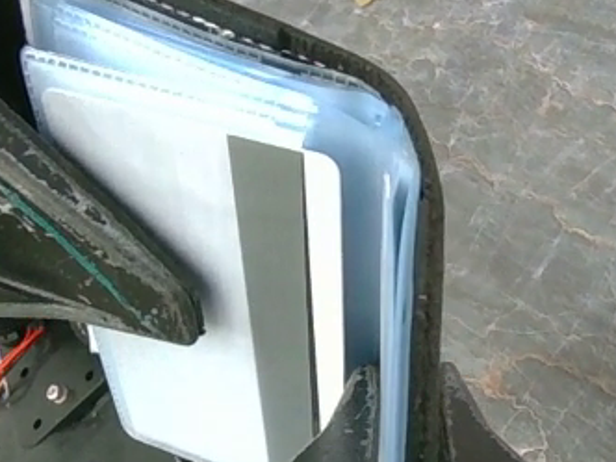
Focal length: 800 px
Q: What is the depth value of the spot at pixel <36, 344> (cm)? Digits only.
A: 48.3
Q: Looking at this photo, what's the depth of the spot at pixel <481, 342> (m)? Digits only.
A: 0.322
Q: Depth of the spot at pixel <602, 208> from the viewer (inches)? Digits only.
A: 12.5
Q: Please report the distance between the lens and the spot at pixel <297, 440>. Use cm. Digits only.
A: 15.3
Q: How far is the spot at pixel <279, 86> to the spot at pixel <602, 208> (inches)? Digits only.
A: 9.3
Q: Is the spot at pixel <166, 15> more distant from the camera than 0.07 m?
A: Yes
